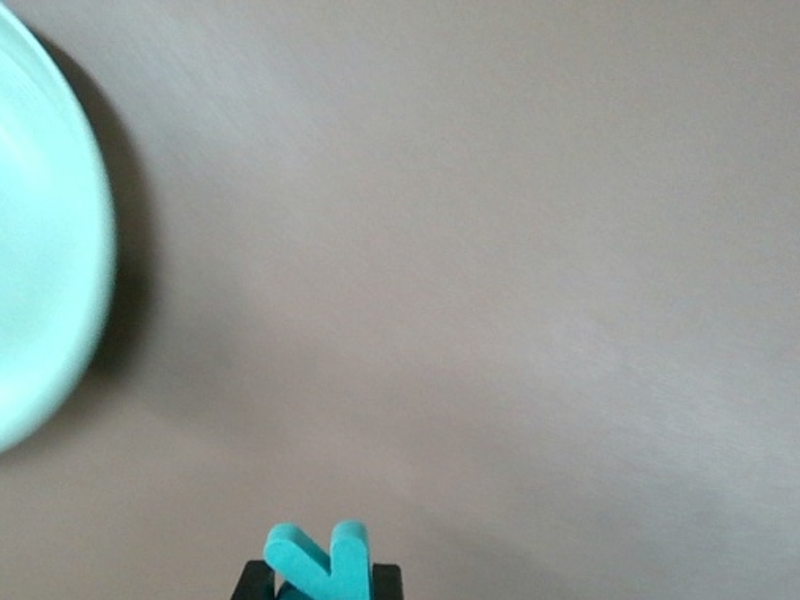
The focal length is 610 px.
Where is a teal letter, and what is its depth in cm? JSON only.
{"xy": [319, 589], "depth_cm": 14.5}
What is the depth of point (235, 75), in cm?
24.1
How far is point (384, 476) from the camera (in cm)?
27.0
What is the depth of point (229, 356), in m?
0.263
